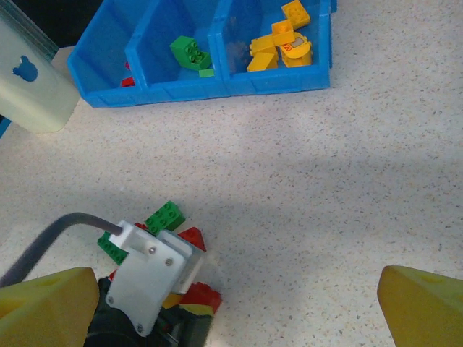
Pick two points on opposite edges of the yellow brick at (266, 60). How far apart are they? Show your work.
Actual size: about 4.1 cm
Opposite edges: (250, 62), (276, 59)
Size in the image = sqrt((276 - 250)^2 + (62 - 59)^2) = 26 px
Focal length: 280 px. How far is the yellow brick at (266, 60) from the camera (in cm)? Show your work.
Depth = focal length * actual size / size in the image = 280 * 4.1 / 26 = 44.2 cm
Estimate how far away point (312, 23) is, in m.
0.492
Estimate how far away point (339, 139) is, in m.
0.379
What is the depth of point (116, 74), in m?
0.604
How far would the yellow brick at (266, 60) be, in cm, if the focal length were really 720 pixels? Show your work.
Depth = focal length * actual size / size in the image = 720 * 4.1 / 26 = 113.5 cm
